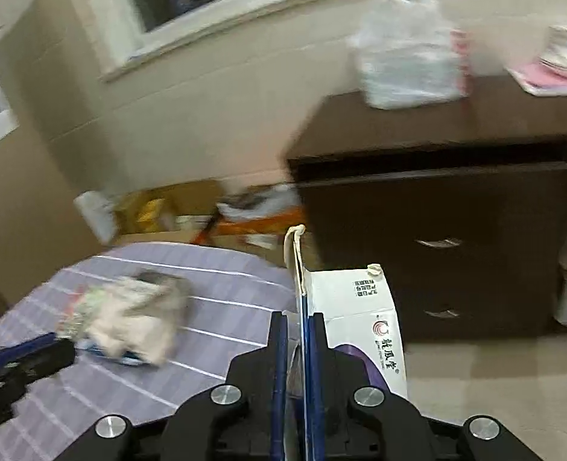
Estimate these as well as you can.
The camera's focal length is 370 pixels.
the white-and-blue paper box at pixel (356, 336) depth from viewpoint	5 in
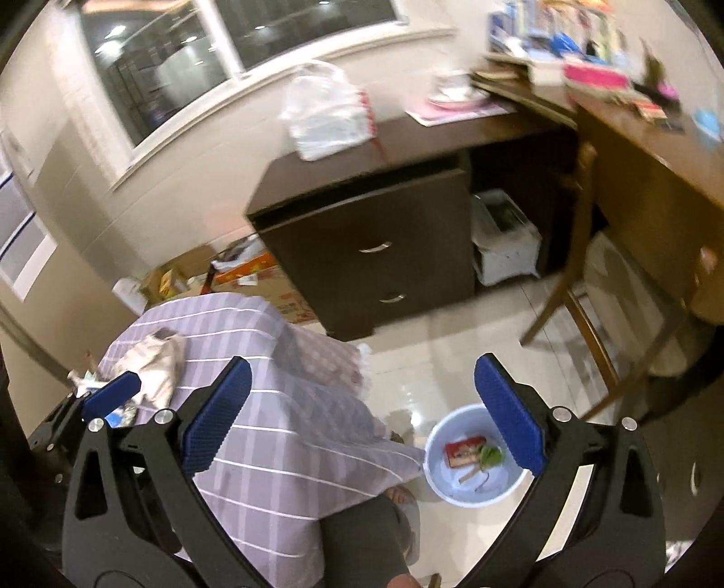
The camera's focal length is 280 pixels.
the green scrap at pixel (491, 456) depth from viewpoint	24 in
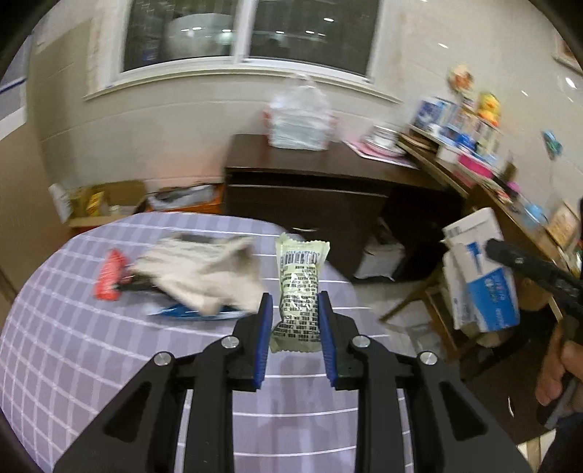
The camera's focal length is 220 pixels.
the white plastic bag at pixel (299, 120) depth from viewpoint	29 in
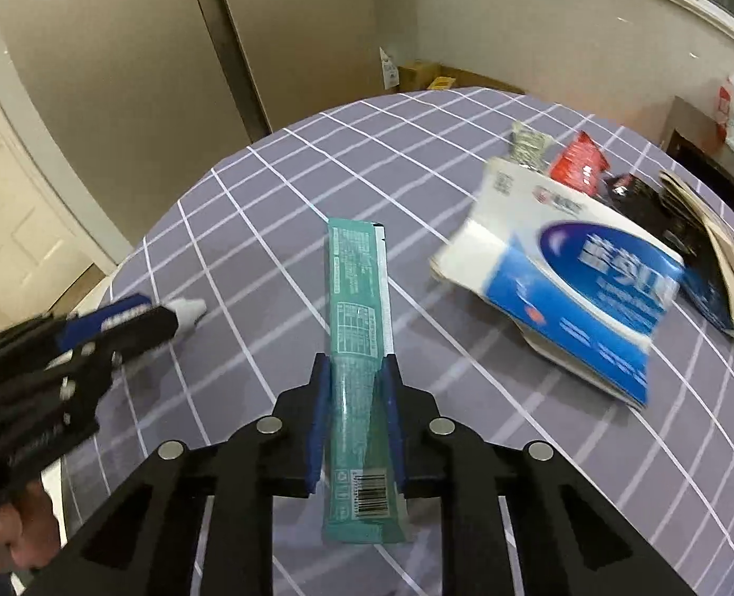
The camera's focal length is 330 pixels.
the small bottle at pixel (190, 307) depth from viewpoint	6 in
